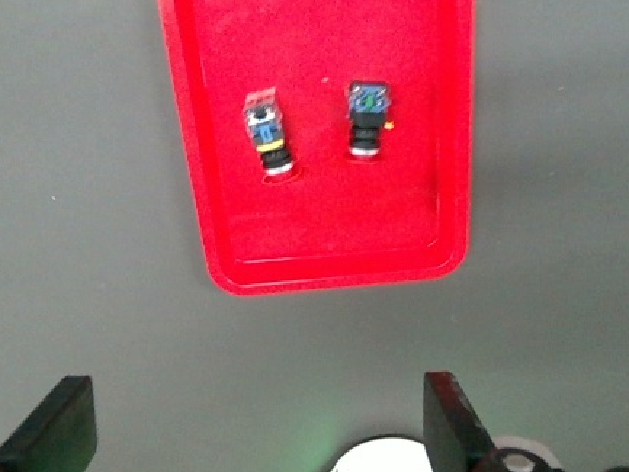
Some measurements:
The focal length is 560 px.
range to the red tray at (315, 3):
19.1 inches.
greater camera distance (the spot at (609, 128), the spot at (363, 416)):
The spot at (363, 416).
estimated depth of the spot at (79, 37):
19.3 inches.
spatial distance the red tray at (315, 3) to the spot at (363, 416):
19.0 inches.
